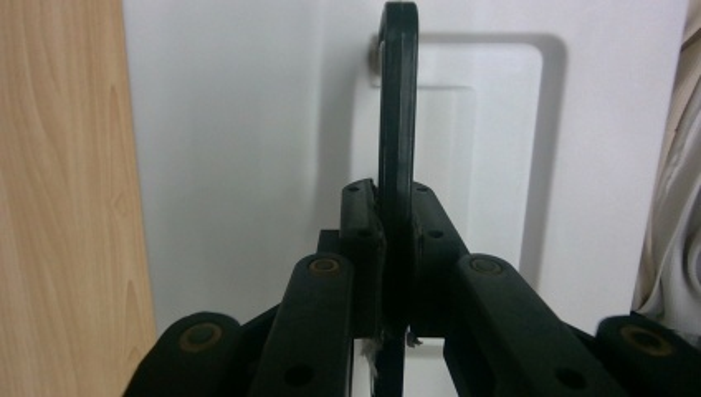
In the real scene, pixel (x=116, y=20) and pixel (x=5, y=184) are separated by 18.3 cm, point to point.
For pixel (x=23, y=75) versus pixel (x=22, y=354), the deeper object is pixel (x=22, y=354).
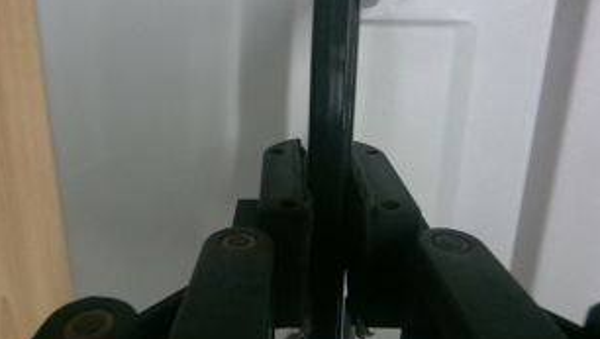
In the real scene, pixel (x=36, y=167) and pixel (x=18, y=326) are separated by 12.5 cm, point to point.
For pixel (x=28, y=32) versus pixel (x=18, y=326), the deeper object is pixel (x=18, y=326).
